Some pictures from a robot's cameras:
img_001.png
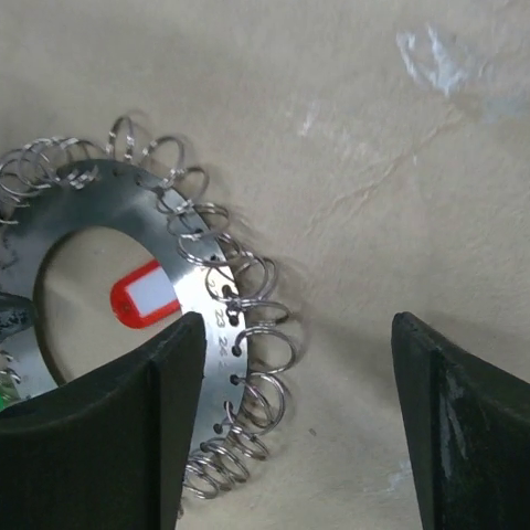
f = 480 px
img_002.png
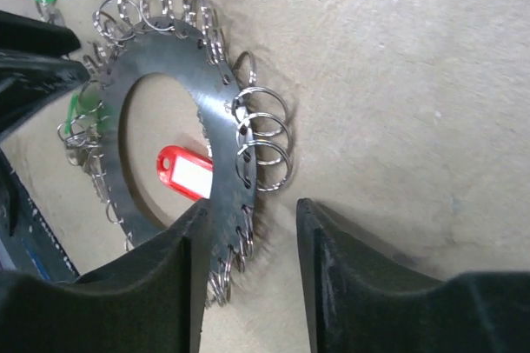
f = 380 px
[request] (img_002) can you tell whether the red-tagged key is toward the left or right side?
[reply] left
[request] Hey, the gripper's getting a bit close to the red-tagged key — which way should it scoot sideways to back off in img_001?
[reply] right
